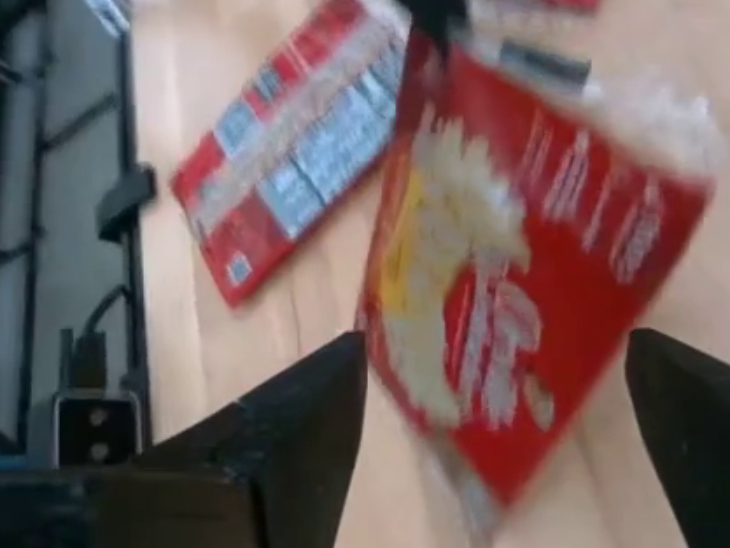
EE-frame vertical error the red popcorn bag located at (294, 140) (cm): 0.9 up
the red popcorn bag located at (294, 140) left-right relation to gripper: left
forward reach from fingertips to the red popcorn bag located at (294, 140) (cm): 20.2
